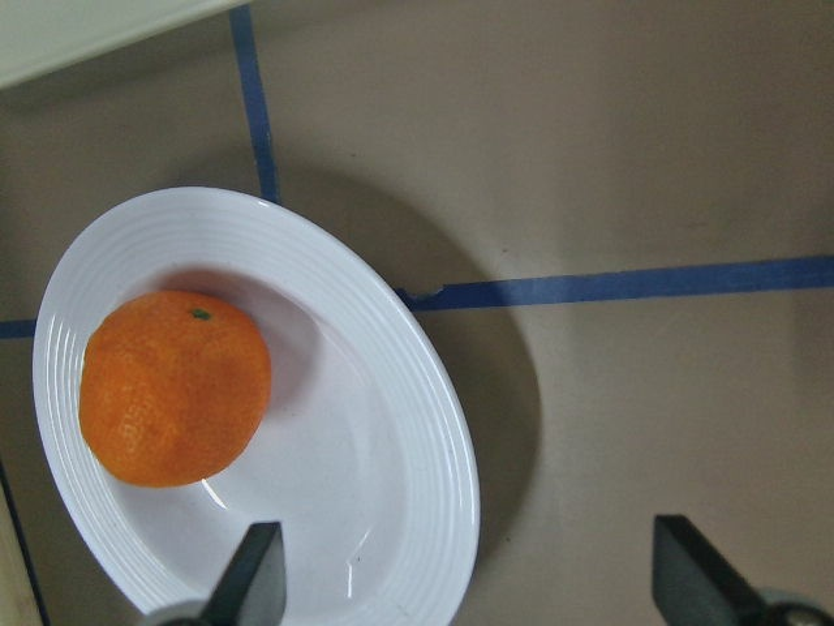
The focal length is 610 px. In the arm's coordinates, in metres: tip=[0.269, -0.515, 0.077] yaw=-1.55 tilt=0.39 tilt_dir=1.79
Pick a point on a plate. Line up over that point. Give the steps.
Plate: at (360, 459)
Where the gripper would land: (528, 426)
Error right in the picture: about -0.069 m
Error up in the picture: about -0.021 m
Picture right, in the arm's axes = (cos(yaw), sin(yaw)) = (cos(-1.55), sin(-1.55)) = (0.021, -1.000)
Picture up, in the arm's axes = (-sin(yaw), cos(yaw)) = (1.000, 0.021)
Move = error right * picture right + error up * picture up = -0.069 * (0.021, -1.000) + (-0.021) * (1.000, 0.021) = (-0.022, 0.069) m
Goal = tip + move = (0.269, -0.515) + (-0.022, 0.069) = (0.247, -0.446) m
Distance to move = sqrt((-0.022)^2 + 0.069^2) = 0.072 m
Lined up to begin with (within 0.02 m)? 0.072 >= 0.02, so no
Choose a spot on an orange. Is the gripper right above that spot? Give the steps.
Orange: at (177, 371)
Where the gripper would land: (528, 426)
Error right in the picture: about -0.109 m
Error up in the picture: about 0.029 m
Picture right, in the arm's axes = (cos(yaw), sin(yaw)) = (cos(-1.55), sin(-1.55)) = (0.021, -1.000)
Picture up, in the arm's axes = (-sin(yaw), cos(yaw)) = (1.000, 0.021)
Move = error right * picture right + error up * picture up = -0.109 * (0.021, -1.000) + 0.029 * (1.000, 0.021) = (0.027, 0.110) m
Goal = tip + move = (0.269, -0.515) + (0.027, 0.110) = (0.296, -0.405) m
Distance to move = sqrt(0.027^2 + 0.110^2) = 0.113 m
Lined up (within 0.02 m)? 0.113 >= 0.02, so no
